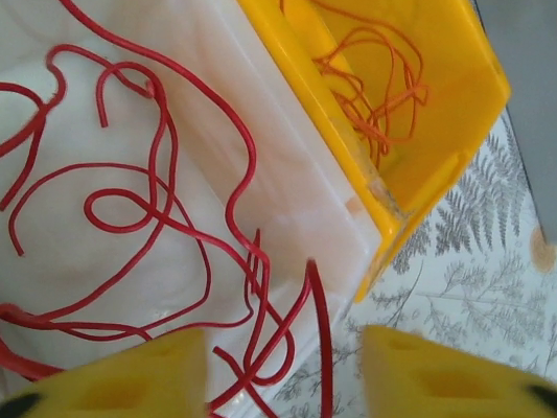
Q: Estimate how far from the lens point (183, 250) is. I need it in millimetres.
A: 189 mm
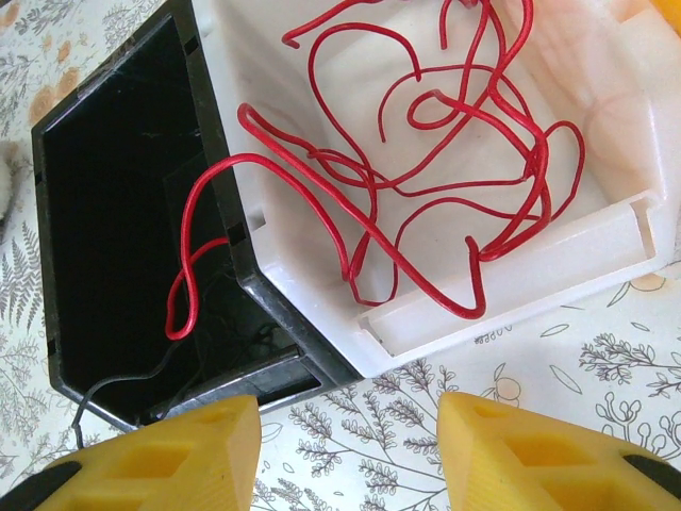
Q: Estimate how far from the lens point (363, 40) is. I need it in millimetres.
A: 227 mm
